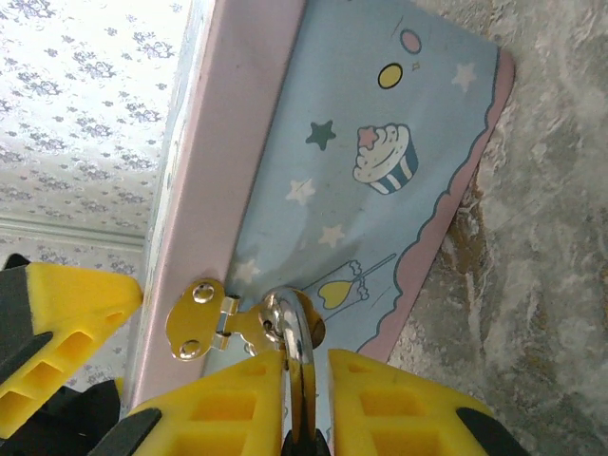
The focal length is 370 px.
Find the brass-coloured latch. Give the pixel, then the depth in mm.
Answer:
(200, 323), 92 mm

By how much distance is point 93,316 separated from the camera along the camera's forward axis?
11.8 cm

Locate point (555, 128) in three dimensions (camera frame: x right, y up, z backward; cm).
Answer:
(5.5, 2.2, -8.1)

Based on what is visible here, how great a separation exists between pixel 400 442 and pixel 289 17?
7.6cm

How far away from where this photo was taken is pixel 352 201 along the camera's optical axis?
8.9cm

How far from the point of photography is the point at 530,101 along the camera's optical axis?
3.45 inches

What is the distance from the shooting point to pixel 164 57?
44.0 centimetres

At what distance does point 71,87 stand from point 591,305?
572mm

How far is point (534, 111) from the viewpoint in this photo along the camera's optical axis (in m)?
0.09

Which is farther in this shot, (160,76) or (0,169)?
(0,169)

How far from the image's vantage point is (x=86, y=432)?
0.19 m

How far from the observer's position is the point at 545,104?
3.31 inches

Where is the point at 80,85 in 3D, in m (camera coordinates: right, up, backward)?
(-0.289, 0.182, -0.471)

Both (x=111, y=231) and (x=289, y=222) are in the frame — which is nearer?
(x=289, y=222)

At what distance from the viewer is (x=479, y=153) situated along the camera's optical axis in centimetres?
9.6

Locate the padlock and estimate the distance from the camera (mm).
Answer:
(294,333), 77 mm

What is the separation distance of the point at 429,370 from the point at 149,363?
7.5 centimetres

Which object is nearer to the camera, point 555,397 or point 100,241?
point 555,397

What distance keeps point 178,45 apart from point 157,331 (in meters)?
0.42
